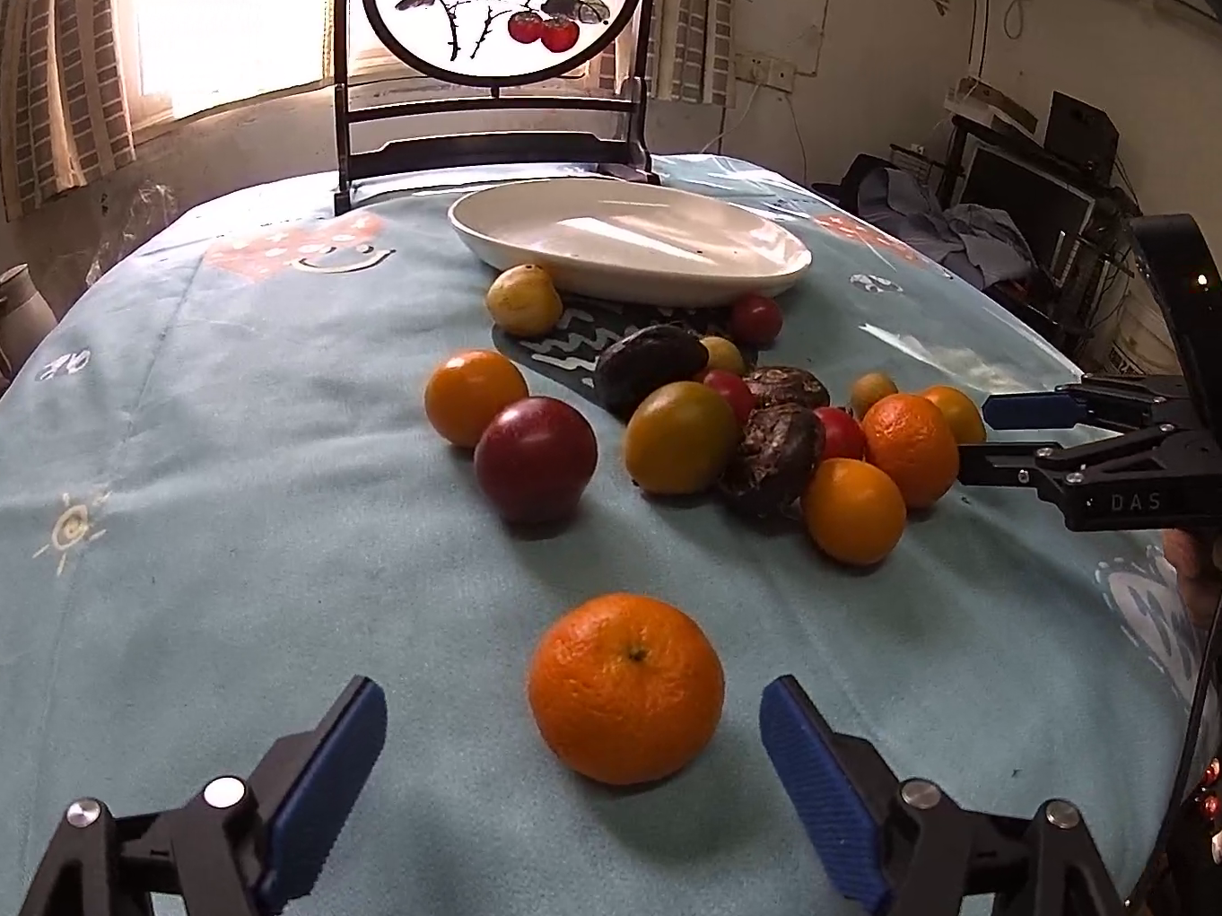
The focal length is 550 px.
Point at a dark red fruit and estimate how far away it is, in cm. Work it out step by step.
Pixel: (534, 463)
Edges: (504, 518), (564, 403)
Span in the image = √((564 − 504)² + (518 − 403)²) = 130 px
Physical span ≈ 4.0 cm
Depth = focal length × physical span / span in the image = 550 × 4.0 / 130 = 16.9 cm
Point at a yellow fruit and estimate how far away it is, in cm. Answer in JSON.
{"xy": [524, 300], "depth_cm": 25.5}
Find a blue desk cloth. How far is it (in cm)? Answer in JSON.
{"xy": [210, 511], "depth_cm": 17.3}
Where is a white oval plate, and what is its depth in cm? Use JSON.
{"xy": [608, 240], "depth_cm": 37.2}
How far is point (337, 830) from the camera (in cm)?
7.8
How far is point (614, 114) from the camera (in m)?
1.012
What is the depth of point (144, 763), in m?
0.108
